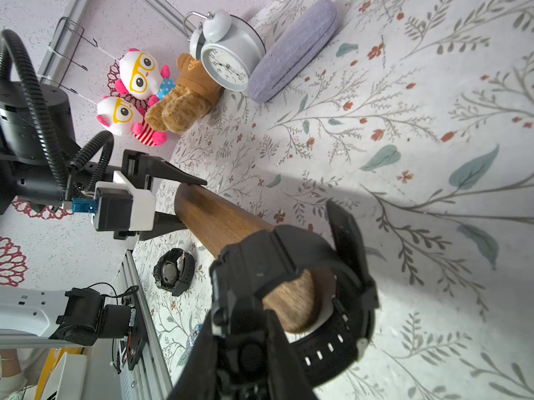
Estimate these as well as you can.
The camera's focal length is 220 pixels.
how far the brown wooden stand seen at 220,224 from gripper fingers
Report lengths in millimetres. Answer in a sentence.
The brown wooden stand sits 114 mm from the gripper's fingertips.
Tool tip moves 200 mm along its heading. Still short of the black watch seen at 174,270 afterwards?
yes
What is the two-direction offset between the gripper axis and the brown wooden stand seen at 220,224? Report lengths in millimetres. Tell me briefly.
It's 20 mm left and 25 mm down.
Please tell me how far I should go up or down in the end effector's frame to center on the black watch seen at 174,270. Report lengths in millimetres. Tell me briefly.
You'd move 217 mm down.
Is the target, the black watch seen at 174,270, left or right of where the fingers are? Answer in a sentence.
The lateral correction needed for the black watch seen at 174,270 is to the left.
